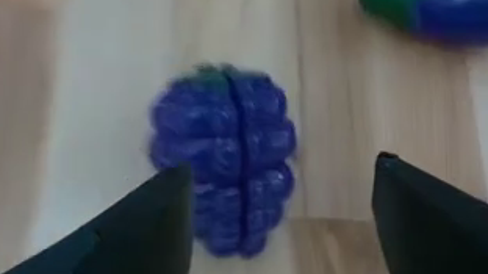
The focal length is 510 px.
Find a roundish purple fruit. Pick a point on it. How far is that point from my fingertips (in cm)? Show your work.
Where the fingertips would meet: pixel (280, 180), depth ≈ 11.0 cm
Roundish purple fruit: pixel (222, 126), depth ≈ 15.3 cm
Ahead = object depth - fingertip depth = 15.3 - 11.0 = 4.3 cm
Right of the fingertips ≈ -1.3 cm
Down from the fingertips ≈ -0.9 cm
Straight-line distance = √(ahead² + right² + down²) = √(4.3² + (-1.3)² + (-0.9)²) = 4.6 cm
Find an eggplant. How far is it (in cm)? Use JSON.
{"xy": [470, 7], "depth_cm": 20.2}
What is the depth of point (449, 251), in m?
0.073
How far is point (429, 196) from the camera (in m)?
0.084
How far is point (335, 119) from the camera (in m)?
0.207
